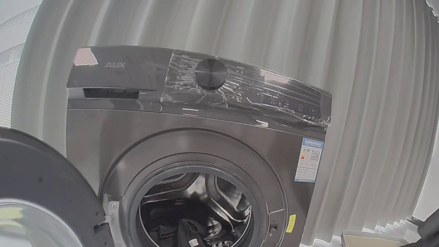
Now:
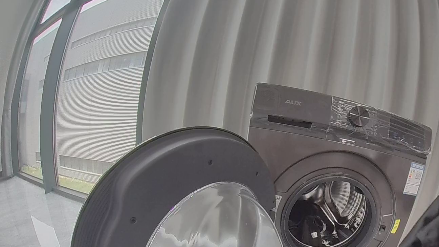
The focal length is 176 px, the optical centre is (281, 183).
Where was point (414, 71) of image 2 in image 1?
[324, 42]
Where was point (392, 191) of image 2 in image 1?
[279, 179]
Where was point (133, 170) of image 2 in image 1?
out of view
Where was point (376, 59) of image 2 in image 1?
[279, 27]
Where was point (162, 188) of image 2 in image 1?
out of view
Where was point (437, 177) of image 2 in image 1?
[350, 158]
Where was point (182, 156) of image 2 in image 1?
out of view
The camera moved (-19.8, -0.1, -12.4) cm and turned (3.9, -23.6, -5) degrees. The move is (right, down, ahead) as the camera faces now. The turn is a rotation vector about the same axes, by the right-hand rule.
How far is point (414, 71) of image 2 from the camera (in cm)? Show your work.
In image 1: (324, 42)
Lens distortion: too large to triangulate
Depth by eye ≈ 76.5 cm
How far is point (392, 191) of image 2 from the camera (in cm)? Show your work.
In image 1: (279, 179)
Lens distortion: too large to triangulate
Depth by eye ≈ 51.0 cm
